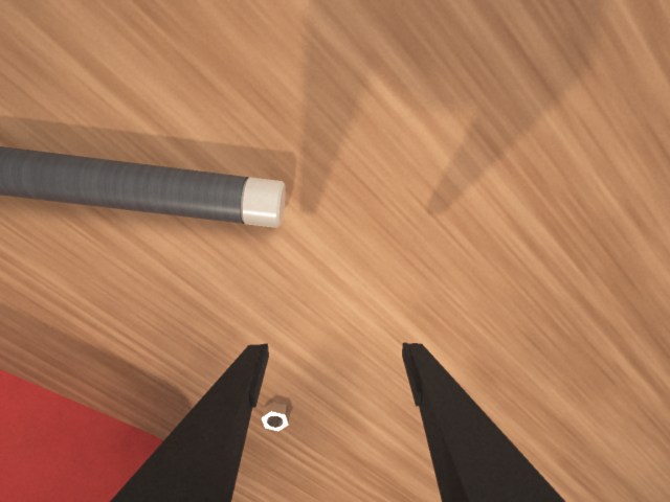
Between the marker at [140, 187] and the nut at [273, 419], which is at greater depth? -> the nut
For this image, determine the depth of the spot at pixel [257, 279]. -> around 16.3 centimetres
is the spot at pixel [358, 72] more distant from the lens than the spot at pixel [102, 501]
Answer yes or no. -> no
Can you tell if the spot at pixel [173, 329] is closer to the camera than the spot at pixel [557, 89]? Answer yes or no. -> no
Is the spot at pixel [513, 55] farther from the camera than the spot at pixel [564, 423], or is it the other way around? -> the spot at pixel [564, 423]
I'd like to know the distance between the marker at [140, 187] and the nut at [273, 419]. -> around 13.8 centimetres
